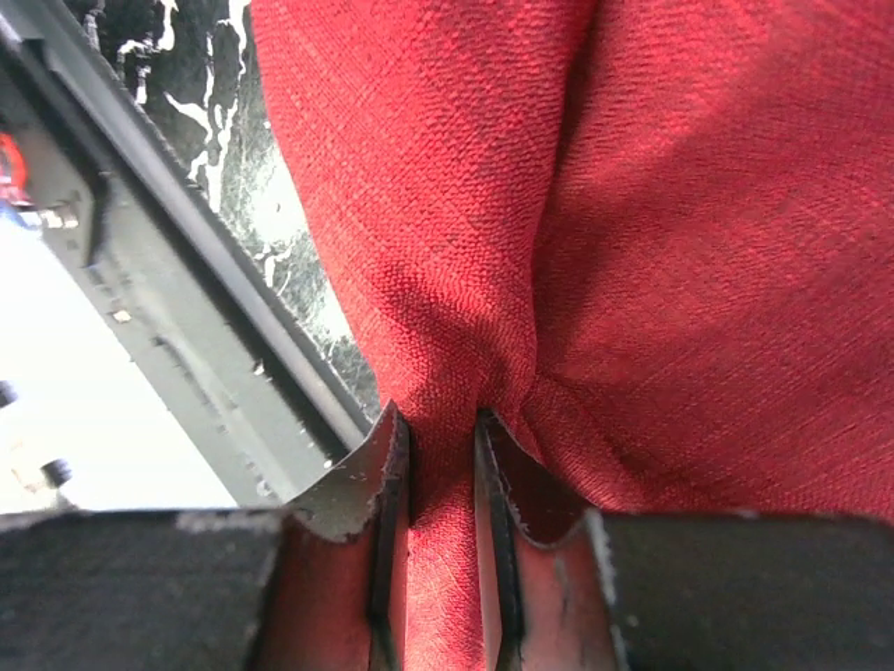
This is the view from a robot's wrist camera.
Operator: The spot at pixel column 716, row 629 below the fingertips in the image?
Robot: yes
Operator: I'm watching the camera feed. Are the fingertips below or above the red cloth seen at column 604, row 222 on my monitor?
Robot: below
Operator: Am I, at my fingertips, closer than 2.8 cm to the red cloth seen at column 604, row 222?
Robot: no
